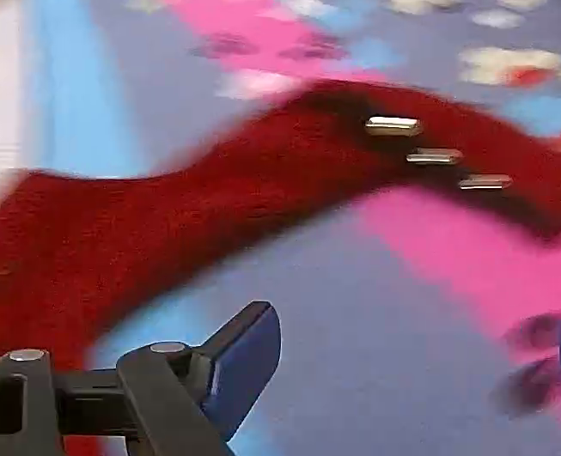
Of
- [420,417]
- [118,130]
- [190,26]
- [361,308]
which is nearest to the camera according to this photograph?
[420,417]

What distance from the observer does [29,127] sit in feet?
2.207

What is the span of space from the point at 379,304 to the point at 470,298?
4.6cm

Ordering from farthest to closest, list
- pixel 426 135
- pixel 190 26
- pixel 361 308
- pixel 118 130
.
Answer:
pixel 190 26 → pixel 118 130 → pixel 426 135 → pixel 361 308

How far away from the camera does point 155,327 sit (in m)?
0.357

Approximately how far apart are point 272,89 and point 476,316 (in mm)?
338

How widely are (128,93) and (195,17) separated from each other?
20.1cm

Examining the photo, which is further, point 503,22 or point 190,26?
point 190,26

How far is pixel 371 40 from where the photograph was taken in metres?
0.602

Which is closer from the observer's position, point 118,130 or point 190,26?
point 118,130

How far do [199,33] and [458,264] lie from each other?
53.9cm

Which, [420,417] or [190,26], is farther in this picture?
[190,26]

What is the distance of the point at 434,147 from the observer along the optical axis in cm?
37.4

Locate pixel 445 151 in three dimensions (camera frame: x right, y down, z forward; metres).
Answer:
(0.097, -0.045, 0.369)

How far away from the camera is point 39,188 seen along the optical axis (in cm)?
45.1

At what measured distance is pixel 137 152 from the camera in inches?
21.41

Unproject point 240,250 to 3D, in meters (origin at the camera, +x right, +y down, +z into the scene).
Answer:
(-0.025, 0.014, 0.390)

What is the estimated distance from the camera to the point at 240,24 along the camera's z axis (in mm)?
744

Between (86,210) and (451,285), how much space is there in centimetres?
25.9

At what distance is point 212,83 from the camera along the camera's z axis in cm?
62.0

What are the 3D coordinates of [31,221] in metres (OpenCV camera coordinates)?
(-0.178, -0.001, 0.435)

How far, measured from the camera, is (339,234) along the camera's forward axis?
373 mm

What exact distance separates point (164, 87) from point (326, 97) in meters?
0.277
